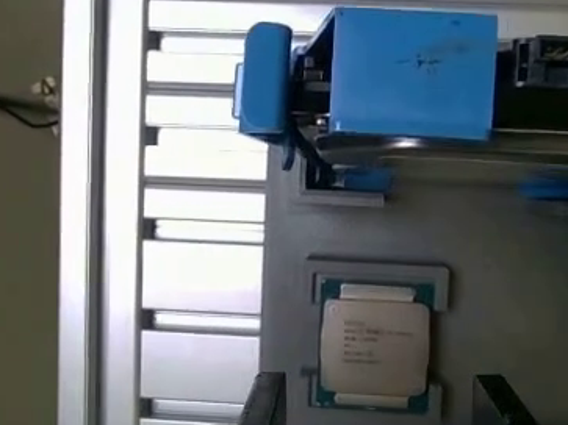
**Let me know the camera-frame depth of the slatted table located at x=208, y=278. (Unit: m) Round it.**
The distance between the lens and the slatted table located at x=208, y=278 is 0.26 m.

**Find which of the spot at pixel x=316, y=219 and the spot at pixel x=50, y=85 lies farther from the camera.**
Comparing how far the spot at pixel x=316, y=219 and the spot at pixel x=50, y=85 are from the camera, the farther is the spot at pixel x=50, y=85.

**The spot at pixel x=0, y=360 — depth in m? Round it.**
The spot at pixel x=0, y=360 sits 1.16 m from the camera.

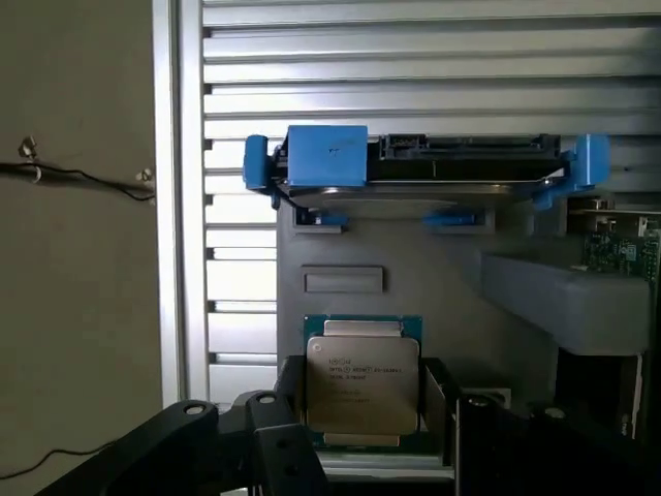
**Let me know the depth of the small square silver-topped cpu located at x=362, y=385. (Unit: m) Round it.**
The distance between the lens and the small square silver-topped cpu located at x=362, y=385 is 0.14 m.

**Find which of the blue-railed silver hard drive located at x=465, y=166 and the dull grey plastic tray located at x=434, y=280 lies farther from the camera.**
Comparing how far the blue-railed silver hard drive located at x=465, y=166 and the dull grey plastic tray located at x=434, y=280 are from the camera, the farther is the dull grey plastic tray.

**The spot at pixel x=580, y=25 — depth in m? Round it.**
The spot at pixel x=580, y=25 sits 0.27 m from the camera.

